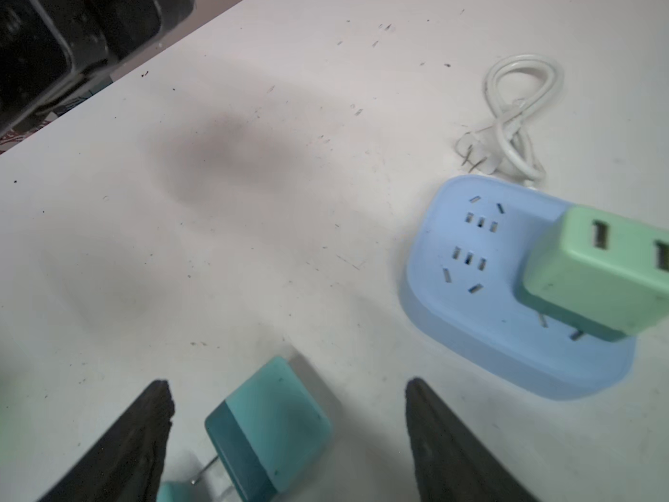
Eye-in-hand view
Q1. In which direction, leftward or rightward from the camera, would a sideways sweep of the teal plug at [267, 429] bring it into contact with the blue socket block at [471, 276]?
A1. rightward

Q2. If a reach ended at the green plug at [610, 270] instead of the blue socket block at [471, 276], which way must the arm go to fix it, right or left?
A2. left

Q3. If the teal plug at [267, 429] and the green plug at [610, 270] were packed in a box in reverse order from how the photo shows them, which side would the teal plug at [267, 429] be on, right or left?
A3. right

